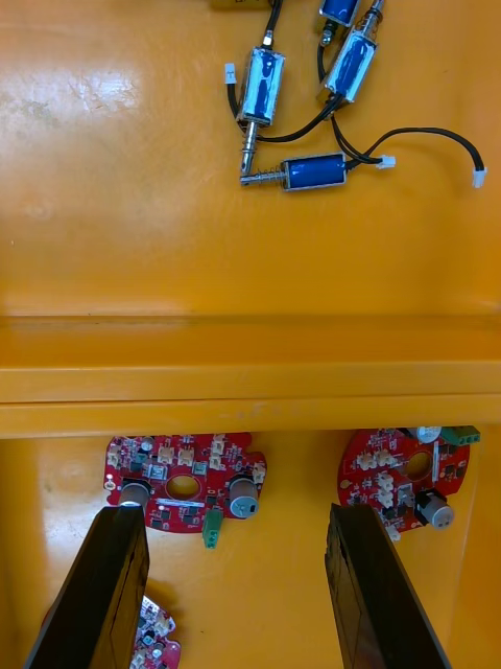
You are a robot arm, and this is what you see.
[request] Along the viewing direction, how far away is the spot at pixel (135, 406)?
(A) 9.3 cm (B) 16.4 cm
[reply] B
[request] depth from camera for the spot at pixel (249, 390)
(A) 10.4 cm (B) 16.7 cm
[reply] B
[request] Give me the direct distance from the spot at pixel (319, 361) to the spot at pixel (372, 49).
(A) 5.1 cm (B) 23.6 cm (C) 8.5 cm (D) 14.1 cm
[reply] D
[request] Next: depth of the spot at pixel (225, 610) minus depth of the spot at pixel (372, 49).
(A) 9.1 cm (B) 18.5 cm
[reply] A
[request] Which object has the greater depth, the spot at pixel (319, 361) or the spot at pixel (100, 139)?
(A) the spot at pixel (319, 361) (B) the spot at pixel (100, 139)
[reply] B
